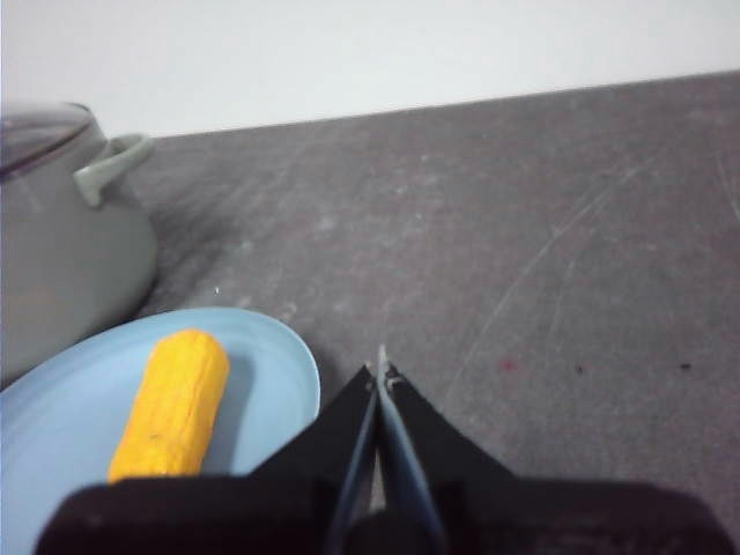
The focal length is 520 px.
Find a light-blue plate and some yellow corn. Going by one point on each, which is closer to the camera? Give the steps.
Light-blue plate: at (65, 411), depth ≈ 31.2 cm
Yellow corn: at (165, 439), depth ≈ 23.9 cm
Depths: 23.9 < 31.2
Closer: yellow corn
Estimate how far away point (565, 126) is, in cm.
59.7
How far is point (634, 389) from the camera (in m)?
0.27
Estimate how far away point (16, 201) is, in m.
0.30
